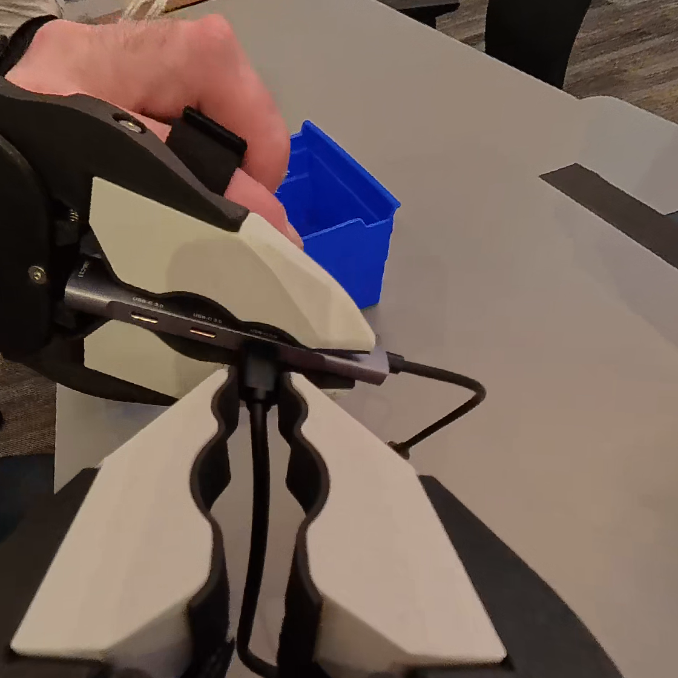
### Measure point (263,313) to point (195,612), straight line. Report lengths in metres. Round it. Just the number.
0.10

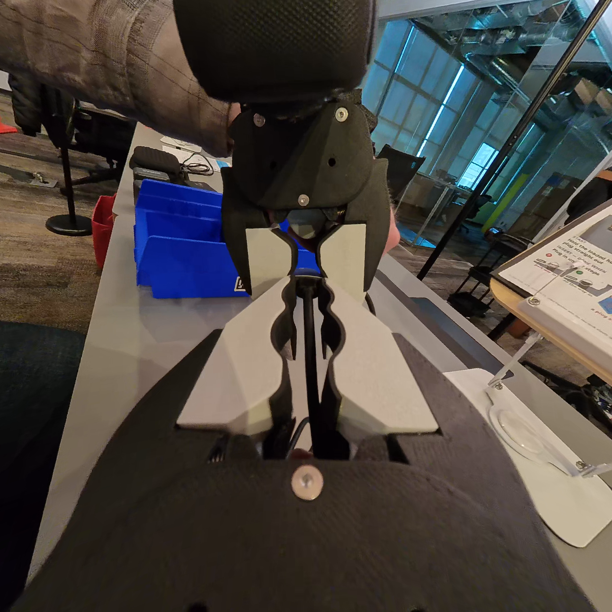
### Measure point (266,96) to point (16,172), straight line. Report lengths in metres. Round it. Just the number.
2.90

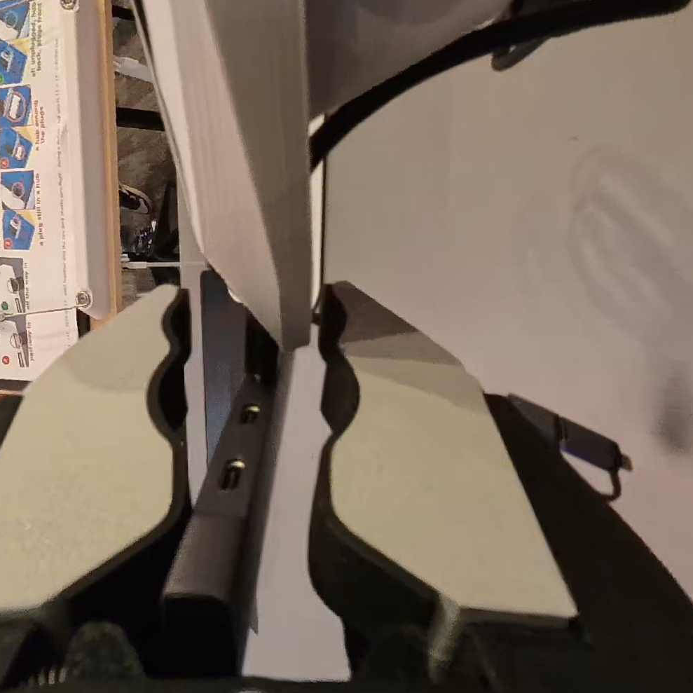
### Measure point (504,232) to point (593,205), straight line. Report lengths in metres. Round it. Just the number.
0.05

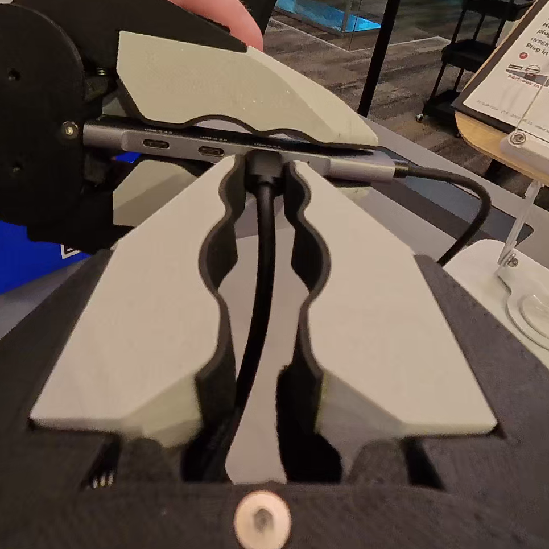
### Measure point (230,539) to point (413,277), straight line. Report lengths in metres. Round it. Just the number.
0.06

